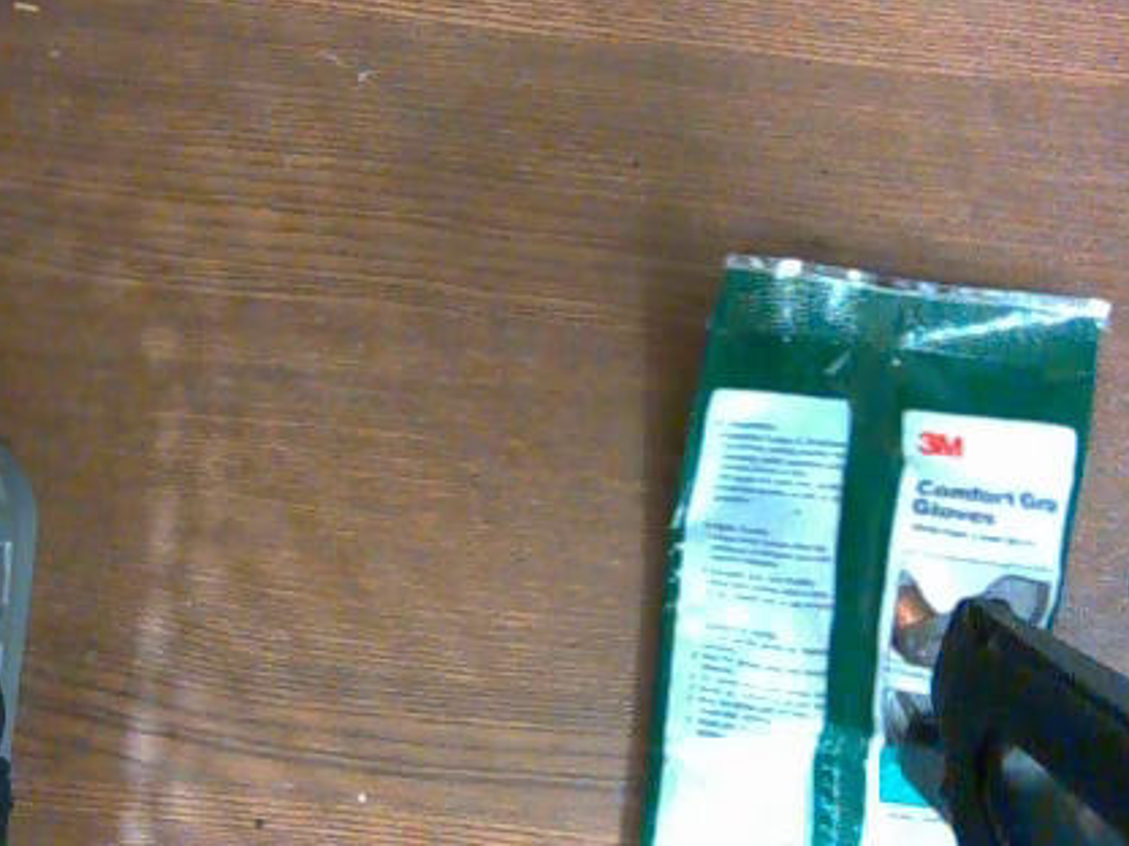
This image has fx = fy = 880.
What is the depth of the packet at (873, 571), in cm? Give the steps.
Actual span ~ 13.1 cm
Edges: (672, 537), (1057, 603)
Apparent span = sqrt((1057 - 672)**2 + (603 - 537)**2) = 391 px
Depth = focal length * actual span / apparent span = 880 * 13.1 / 391 = 29.5 cm
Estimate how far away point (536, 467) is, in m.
0.31
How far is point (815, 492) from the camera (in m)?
0.30
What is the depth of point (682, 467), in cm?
30.1
